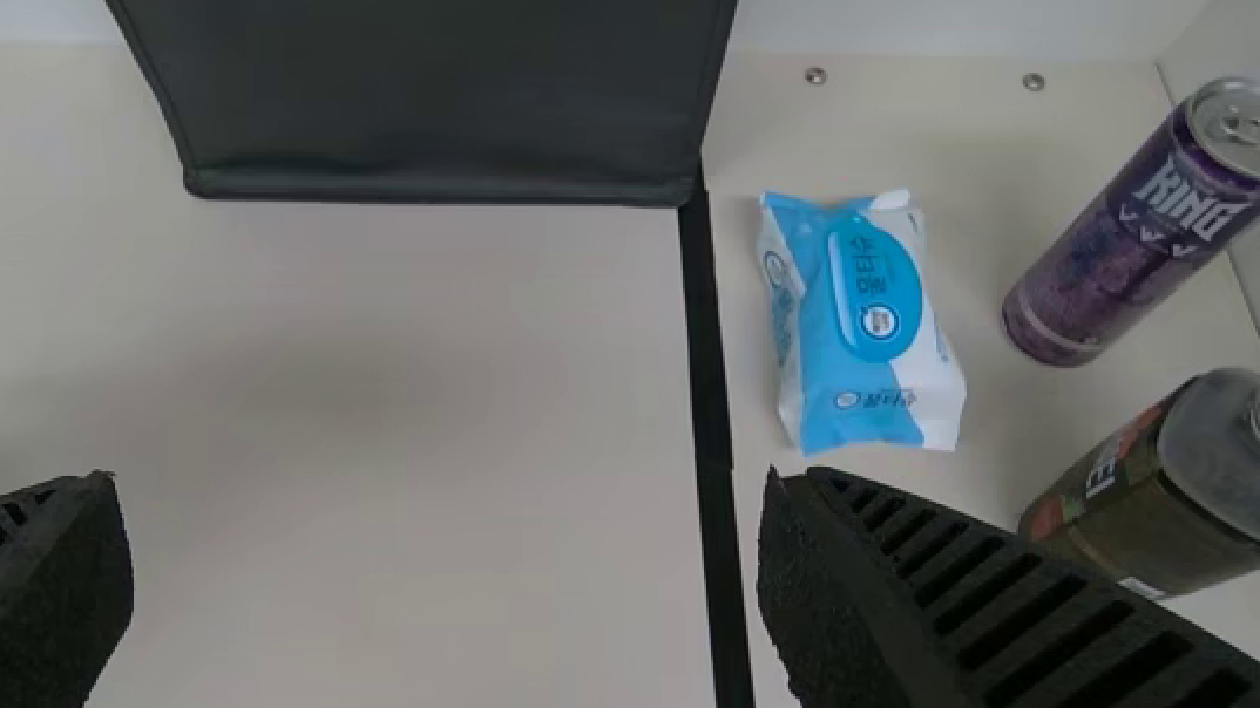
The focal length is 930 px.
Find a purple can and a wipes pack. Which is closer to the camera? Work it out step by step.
Purple can: at (1183, 193), depth ≈ 37.9 cm
Wipes pack: at (871, 373), depth ≈ 44.0 cm
Depths: 37.9 < 44.0
Closer: purple can
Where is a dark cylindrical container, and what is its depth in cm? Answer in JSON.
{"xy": [1157, 509], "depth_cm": 35.3}
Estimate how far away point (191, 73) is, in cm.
46.4
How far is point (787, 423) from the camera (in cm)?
46.6
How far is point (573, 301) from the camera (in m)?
0.514
